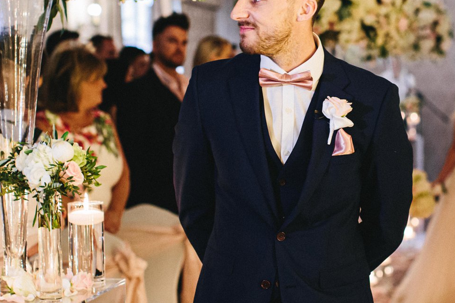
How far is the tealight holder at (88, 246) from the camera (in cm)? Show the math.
Opposite edges: (97, 201), (97, 285)
Physical span: about 22.9 cm
Apparent span = 285 - 201 = 84 px
Focal length: about 860 px
Distance = focal length * physical span / apparent span = 860 * 22.9 / 84 = 234.5 cm
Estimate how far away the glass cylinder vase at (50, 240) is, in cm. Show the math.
Opposite edges: (54, 195), (54, 299)
Physical span: about 27.4 cm
Apparent span = 299 - 195 = 104 px
Distance = focal length * physical span / apparent span = 860 * 27.4 / 104 = 226.6 cm
